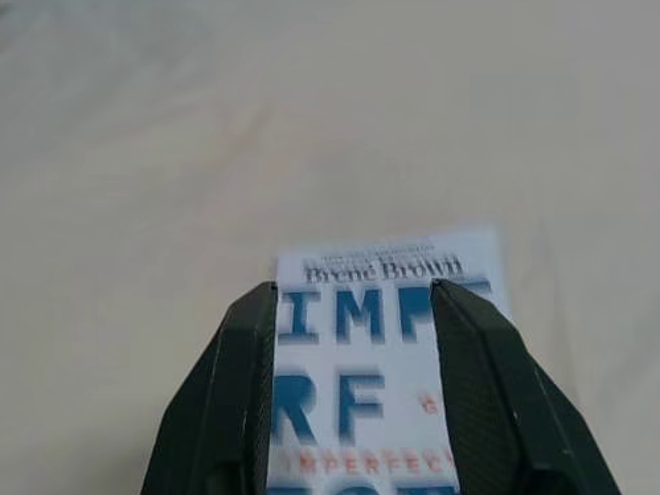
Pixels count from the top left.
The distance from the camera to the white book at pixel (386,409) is 0.285 meters.
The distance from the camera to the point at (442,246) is 0.356 meters.
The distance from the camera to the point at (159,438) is 0.070 meters.
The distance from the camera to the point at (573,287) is 0.368 meters.
